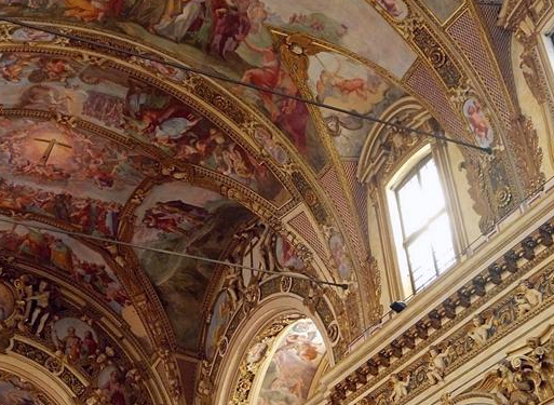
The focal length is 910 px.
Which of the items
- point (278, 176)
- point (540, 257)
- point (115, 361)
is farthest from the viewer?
point (115, 361)

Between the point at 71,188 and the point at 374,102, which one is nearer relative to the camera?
the point at 374,102

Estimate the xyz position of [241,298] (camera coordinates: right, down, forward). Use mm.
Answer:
(-757, 2016, 19232)

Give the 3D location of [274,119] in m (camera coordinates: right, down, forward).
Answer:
(-0.04, -1.39, 15.24)

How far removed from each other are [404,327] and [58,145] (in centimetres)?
778

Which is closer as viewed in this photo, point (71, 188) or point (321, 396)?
point (321, 396)

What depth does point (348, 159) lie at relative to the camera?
15016 mm

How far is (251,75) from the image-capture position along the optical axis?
14.9m

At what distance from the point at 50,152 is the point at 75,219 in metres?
2.14

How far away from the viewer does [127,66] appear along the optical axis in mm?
14703

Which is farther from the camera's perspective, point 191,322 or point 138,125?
point 191,322

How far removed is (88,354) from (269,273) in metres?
5.64

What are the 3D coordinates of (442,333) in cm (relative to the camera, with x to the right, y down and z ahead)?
(218, 173, 1244)

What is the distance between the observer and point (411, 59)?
13.5 m

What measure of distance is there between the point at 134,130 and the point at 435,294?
6597mm

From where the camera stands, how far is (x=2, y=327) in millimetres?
19705

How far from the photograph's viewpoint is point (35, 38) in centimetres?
1395

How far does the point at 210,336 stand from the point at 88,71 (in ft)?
24.5

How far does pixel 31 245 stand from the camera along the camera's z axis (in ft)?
65.0

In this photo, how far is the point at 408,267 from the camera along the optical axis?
1408cm

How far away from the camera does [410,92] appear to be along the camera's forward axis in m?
13.7

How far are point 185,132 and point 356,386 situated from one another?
17.6 ft

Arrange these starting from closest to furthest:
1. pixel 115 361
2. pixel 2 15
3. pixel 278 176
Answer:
pixel 2 15 → pixel 278 176 → pixel 115 361
